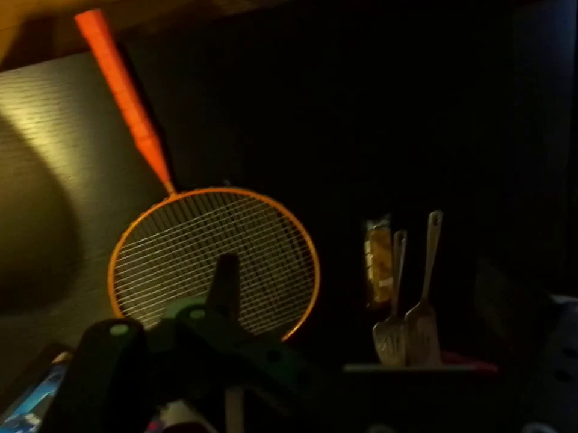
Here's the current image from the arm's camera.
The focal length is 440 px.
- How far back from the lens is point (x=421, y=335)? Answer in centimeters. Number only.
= 73.8
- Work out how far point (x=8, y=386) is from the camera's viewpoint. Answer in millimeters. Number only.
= 635
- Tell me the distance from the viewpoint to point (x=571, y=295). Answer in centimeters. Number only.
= 79.2
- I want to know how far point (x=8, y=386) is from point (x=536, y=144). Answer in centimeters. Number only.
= 85.1
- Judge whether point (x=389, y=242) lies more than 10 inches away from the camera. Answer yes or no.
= yes
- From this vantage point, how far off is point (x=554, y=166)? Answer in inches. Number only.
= 26.9
